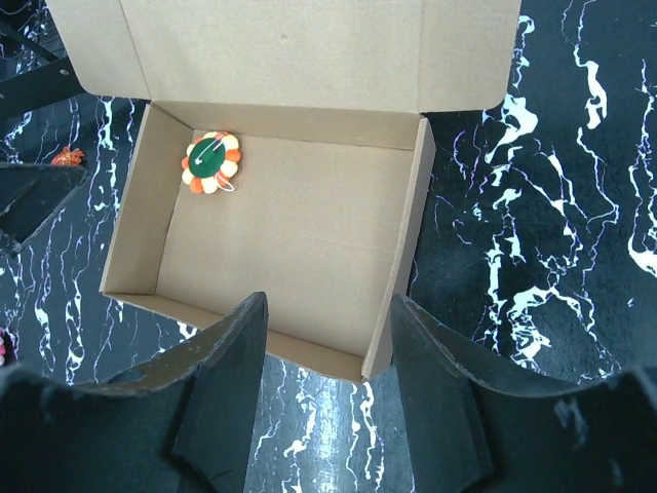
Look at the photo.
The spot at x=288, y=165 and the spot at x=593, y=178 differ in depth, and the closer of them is the spot at x=593, y=178.
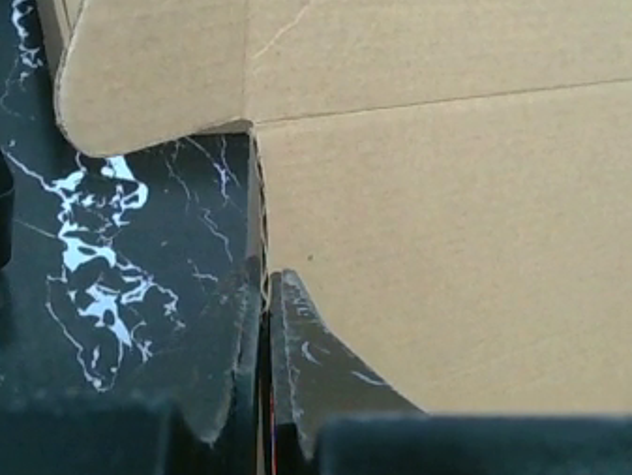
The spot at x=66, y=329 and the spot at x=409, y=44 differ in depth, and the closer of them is the spot at x=409, y=44.
